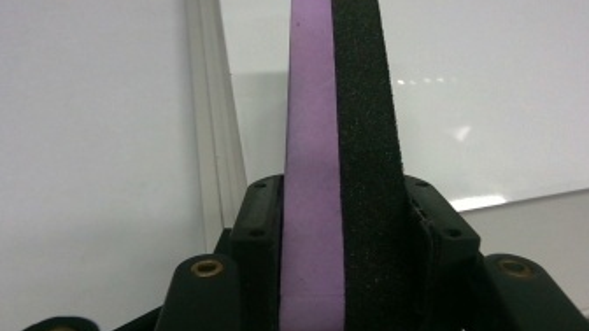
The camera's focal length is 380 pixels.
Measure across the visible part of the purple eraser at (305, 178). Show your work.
Actual span ~ 1.3 cm
Edge pixels: (284, 178), (339, 178)
Span in pixels = 339 - 284 = 55 px
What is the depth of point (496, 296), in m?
0.064
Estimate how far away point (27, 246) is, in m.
0.142
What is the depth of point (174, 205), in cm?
15.1
